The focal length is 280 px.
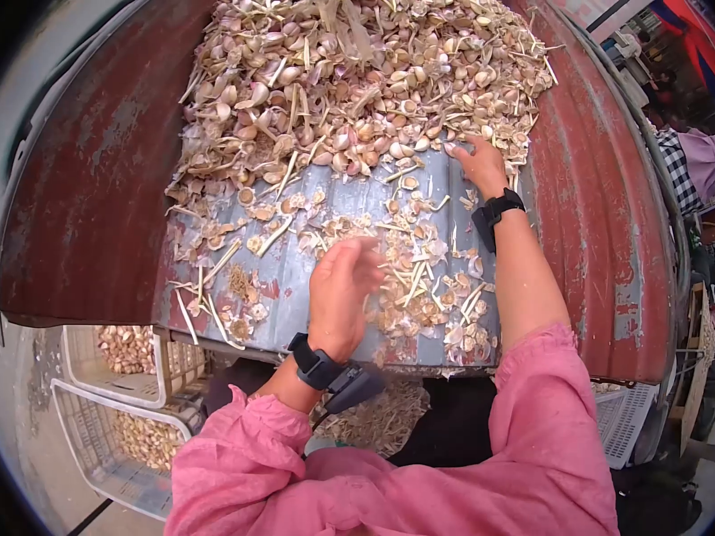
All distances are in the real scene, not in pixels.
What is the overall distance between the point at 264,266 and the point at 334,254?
0.422 ft

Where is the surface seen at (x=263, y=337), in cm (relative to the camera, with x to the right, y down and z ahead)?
(-12.2, 8.9, 33.3)

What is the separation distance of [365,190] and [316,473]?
1.442 ft

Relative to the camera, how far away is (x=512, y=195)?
0.30 m

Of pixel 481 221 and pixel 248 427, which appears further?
pixel 481 221

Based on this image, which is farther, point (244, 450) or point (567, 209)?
point (567, 209)

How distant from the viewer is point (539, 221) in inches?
15.27

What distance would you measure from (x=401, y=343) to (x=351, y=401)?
12.0cm

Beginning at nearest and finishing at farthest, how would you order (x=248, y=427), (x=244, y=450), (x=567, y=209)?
(x=244, y=450) < (x=248, y=427) < (x=567, y=209)

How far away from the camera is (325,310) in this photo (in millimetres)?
251

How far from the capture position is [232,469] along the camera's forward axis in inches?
8.08

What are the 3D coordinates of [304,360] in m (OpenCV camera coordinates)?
(-0.051, 0.087, 0.246)

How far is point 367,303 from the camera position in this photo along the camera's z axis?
0.36m

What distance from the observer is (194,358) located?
1.969 feet

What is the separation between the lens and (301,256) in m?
0.36

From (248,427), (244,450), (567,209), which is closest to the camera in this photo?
(244,450)

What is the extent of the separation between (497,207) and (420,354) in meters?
0.22

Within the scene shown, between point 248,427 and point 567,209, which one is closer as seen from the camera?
point 248,427

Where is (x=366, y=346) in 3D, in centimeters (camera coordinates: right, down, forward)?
(1.1, 10.1, 34.3)

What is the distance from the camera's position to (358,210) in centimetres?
39.3

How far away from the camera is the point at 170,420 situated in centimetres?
39.7

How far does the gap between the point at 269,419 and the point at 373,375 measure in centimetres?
11.4

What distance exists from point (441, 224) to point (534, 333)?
8.63 inches
